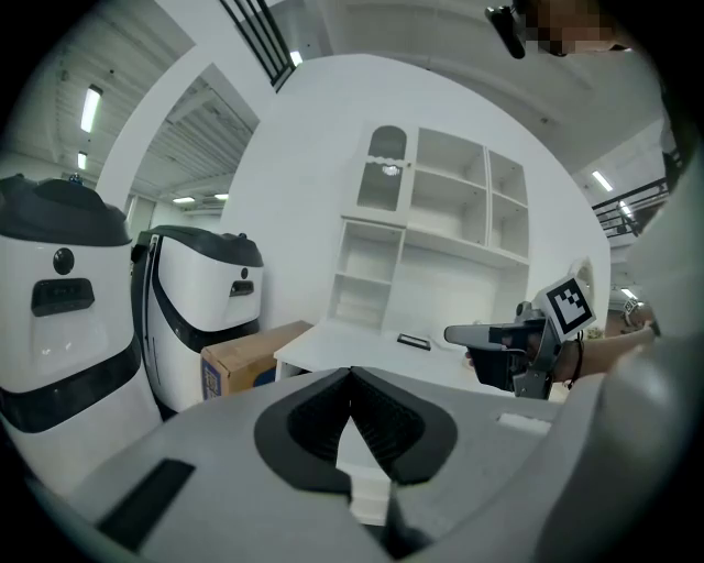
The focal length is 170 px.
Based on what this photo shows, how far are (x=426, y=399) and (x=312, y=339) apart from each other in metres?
0.54

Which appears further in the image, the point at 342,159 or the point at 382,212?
the point at 342,159

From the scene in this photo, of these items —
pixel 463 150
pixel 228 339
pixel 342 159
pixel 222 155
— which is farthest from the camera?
pixel 222 155

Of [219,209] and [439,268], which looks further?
[219,209]

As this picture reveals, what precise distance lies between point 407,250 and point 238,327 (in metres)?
1.00

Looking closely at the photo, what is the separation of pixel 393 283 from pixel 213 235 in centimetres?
77.8

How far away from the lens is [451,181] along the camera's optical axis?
2.274ft

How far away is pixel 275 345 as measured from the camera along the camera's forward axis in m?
0.59

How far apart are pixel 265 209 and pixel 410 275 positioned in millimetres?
1105

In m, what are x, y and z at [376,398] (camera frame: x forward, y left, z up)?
(0.076, -0.014, -0.061)

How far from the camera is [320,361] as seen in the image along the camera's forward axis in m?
0.42

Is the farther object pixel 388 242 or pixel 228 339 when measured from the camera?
pixel 388 242

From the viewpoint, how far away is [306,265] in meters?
1.02

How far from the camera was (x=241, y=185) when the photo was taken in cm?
114.0

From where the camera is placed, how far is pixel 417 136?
26.53 inches

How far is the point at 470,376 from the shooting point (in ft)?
1.47

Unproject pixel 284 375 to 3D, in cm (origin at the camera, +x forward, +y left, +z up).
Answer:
(43.4, 19.6, -27.6)

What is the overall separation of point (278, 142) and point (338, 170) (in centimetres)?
68.4

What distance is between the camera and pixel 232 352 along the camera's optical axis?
0.45m

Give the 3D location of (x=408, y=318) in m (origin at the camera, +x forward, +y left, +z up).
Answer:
(0.931, -0.339, -0.212)

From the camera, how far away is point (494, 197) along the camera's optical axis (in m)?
0.65

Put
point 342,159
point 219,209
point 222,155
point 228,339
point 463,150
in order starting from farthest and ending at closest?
point 219,209 → point 222,155 → point 342,159 → point 463,150 → point 228,339

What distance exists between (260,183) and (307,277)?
0.88 m
